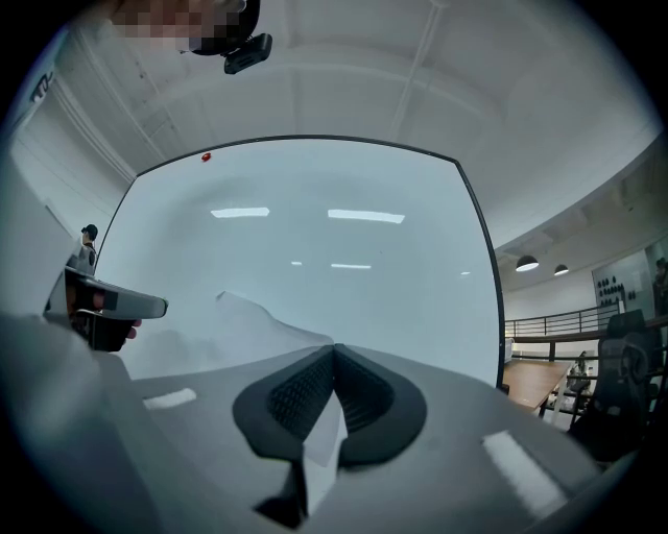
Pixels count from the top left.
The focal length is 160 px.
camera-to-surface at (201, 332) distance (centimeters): 19.0
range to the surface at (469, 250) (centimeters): 25.2
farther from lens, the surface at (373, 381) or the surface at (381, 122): surface at (381, 122)
